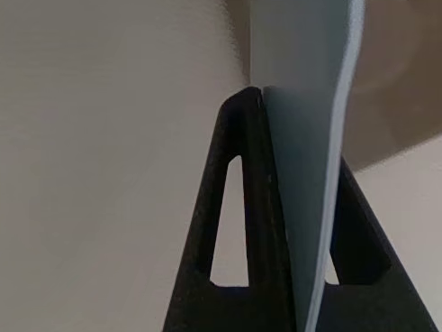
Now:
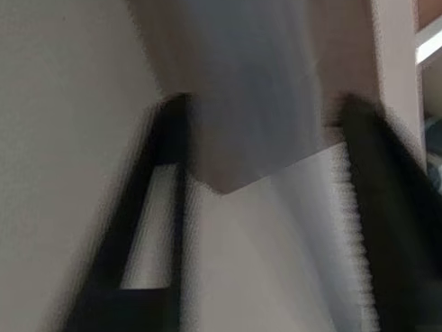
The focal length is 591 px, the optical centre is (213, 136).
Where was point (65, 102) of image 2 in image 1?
[160, 90]
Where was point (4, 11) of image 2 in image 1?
out of view
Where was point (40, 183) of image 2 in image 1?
[129, 170]
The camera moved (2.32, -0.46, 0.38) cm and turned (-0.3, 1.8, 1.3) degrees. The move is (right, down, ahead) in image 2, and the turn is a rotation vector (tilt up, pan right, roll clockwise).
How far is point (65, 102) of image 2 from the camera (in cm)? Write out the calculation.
Same point in image 1: (160, 90)
Lens distortion: small
With the camera's turn undone = (160, 90) rotated by (0.3, -1.8, -1.3) degrees = (140, 88)
Parallax in x = 140 - 65 = 75 px
Pixels from centre = 140 - 213 = -73 px
Depth = (focal length * move right - pixels from centre * move ahead) / parallax = (591 * 2.32 - (-73) * 0.38) / 75 = (1371.12 - (-27.74)) / 75 = 1398.86 / 75 = 18.7 cm
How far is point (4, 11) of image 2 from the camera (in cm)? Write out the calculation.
Same point in image 1: out of view, so can't triangulate
Estimated depth ≈ 16.2 cm
